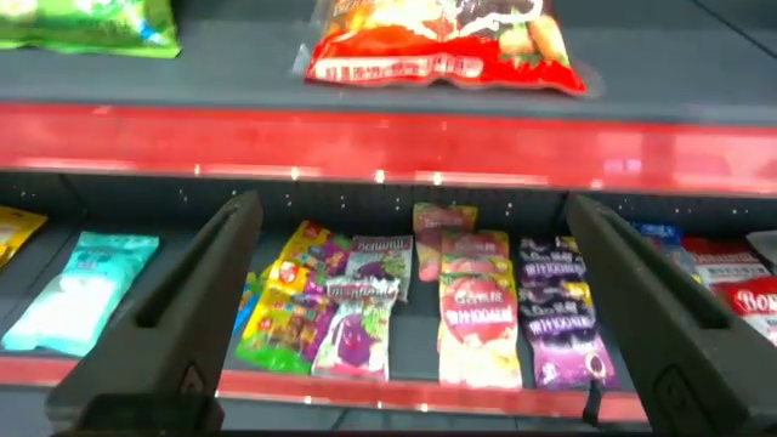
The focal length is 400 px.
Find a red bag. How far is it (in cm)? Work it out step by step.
Pixel: (476, 43)
Edge pixels: (323, 37), (565, 47)
Size in the image = √((565 − 323)² + (47 − 37)²) = 242 px
True size ≈ 15.2 cm
Depth = focal length × true size ÷ size in the image = 400 × 15.2 ÷ 242 = 25.1 cm
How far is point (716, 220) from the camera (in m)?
0.703
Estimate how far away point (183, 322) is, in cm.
7.9
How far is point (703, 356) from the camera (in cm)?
7.4
